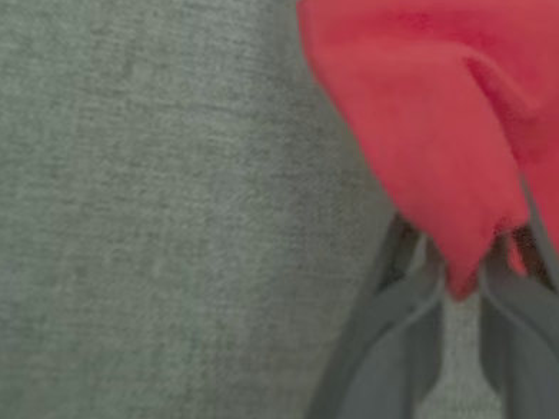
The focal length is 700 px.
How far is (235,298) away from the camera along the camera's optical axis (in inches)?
4.44

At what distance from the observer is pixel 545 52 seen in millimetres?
104

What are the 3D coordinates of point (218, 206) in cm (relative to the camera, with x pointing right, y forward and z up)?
(-0.9, 11.6, 0.1)

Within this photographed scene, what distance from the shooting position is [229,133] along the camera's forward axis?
12.0cm

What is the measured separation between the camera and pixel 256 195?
0.385 feet

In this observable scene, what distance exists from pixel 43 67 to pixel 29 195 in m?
0.02

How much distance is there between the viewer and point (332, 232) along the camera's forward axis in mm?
117

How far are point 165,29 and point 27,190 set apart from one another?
34 mm

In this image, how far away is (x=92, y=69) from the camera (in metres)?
0.12

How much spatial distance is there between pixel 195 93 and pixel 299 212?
1.04 inches

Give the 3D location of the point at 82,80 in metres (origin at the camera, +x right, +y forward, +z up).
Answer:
(-0.031, 0.119, 0.021)

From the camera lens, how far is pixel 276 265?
0.12 m

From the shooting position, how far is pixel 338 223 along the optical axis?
0.12m

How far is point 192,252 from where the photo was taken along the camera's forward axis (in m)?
0.11

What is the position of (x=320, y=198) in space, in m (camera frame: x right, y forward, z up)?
(0.007, 0.118, 0.002)
